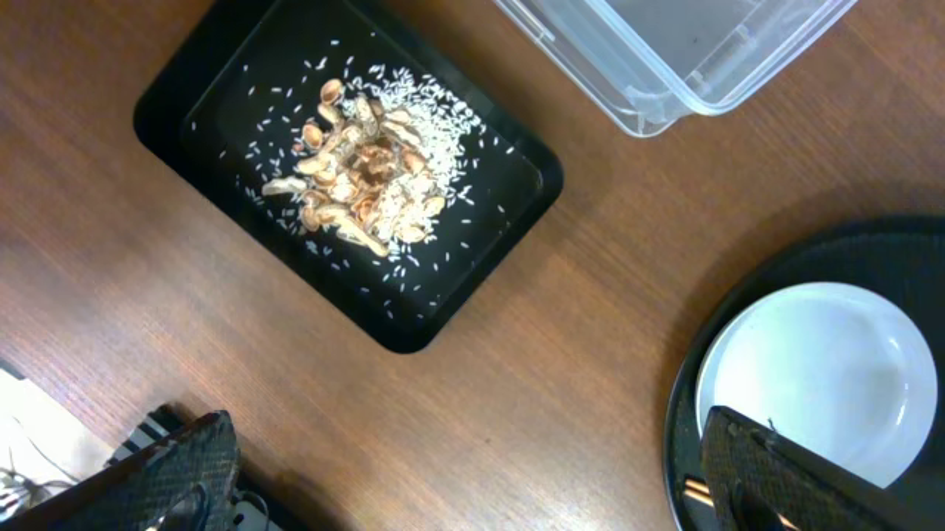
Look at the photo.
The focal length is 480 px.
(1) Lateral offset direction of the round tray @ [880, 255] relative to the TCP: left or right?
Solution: right
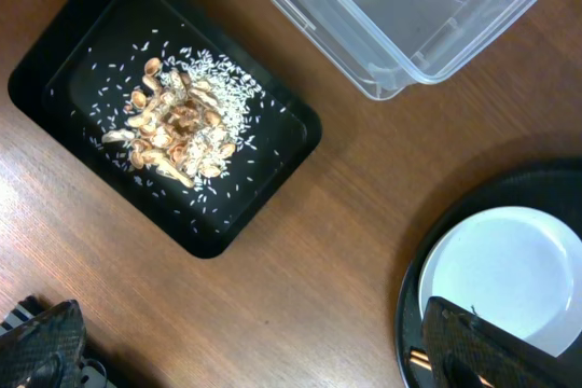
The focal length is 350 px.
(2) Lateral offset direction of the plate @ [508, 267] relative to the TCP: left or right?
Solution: right
